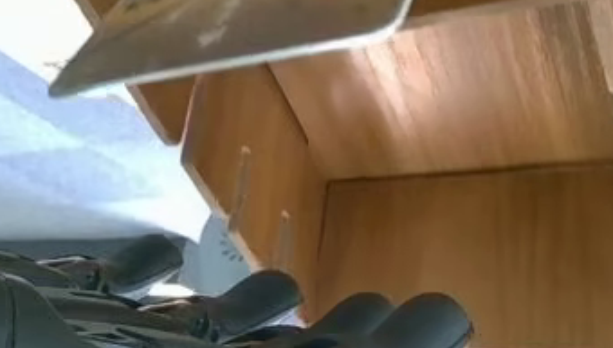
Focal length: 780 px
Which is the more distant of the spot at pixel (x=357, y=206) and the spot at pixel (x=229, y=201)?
That's the spot at pixel (x=357, y=206).

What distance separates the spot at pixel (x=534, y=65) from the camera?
Depth: 195 millimetres.

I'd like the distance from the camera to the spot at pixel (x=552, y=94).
I'd say 200 millimetres.

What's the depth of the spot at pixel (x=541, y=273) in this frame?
About 205 millimetres.

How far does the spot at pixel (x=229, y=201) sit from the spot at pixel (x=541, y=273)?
Approximately 82 millimetres.

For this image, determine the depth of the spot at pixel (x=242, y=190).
206 millimetres, roughly.

